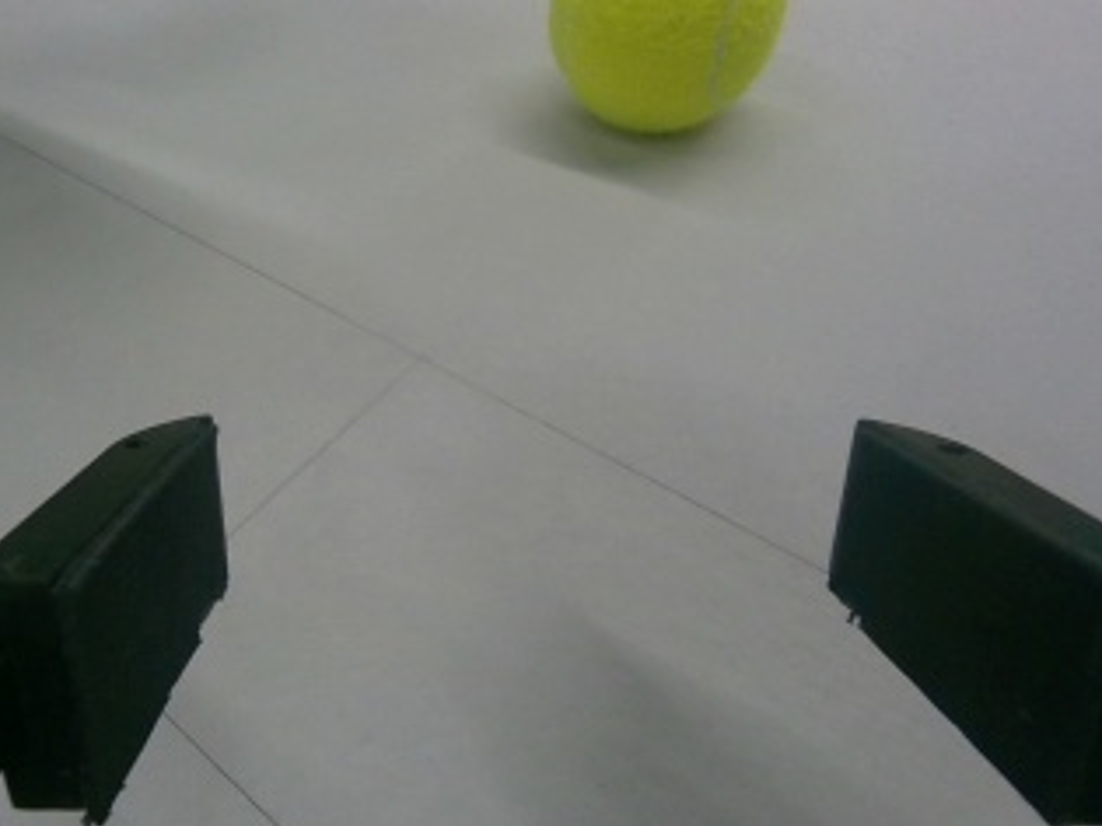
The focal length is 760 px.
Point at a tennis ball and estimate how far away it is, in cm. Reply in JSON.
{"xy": [662, 61], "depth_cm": 20.6}
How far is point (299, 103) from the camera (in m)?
0.269
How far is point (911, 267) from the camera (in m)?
0.197
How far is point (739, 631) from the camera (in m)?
0.136
